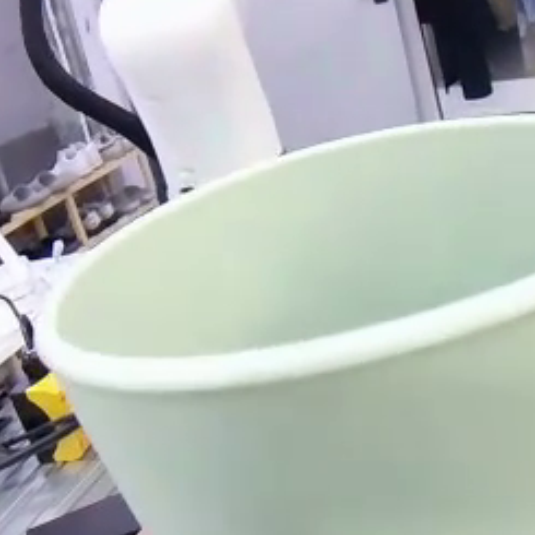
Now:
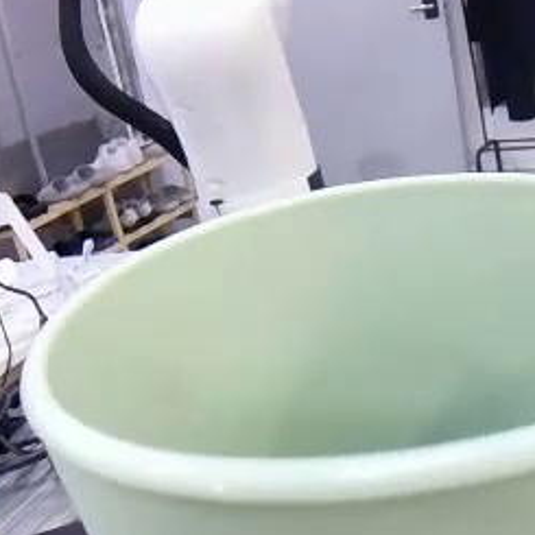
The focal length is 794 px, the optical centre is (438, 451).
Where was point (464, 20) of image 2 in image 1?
[413, 2]
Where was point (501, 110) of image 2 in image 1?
[455, 89]
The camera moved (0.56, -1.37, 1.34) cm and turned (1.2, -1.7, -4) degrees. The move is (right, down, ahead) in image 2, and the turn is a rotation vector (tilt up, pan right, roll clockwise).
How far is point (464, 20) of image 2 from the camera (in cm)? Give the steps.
In image 1: (413, 2)
Lens distortion: too large to triangulate
Depth by eye ~ 355.9 cm
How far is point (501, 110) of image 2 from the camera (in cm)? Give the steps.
In image 1: (455, 89)
Lens distortion: too large to triangulate
Depth by eye ~ 377.7 cm
